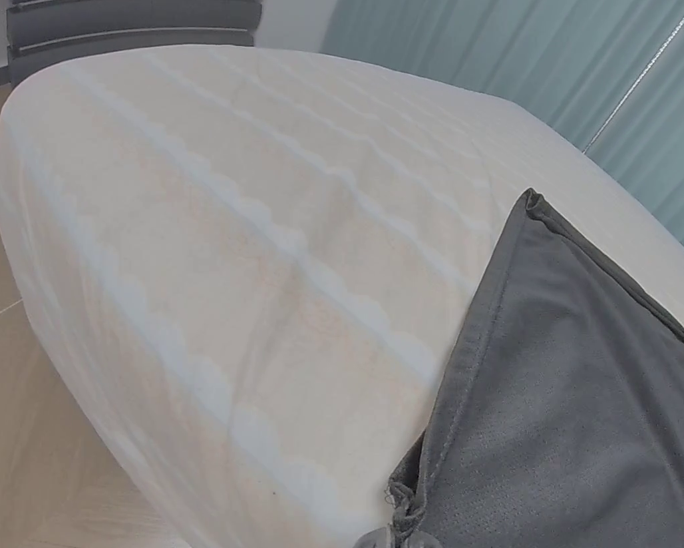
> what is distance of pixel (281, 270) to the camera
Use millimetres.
The depth is 168 millimetres.
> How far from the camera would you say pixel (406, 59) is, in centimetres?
That's 177.7 centimetres.
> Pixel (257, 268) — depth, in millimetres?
165 millimetres, roughly.
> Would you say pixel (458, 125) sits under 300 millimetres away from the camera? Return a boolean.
False
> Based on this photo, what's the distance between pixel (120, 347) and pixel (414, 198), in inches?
Roughly 8.4 inches in a straight line.
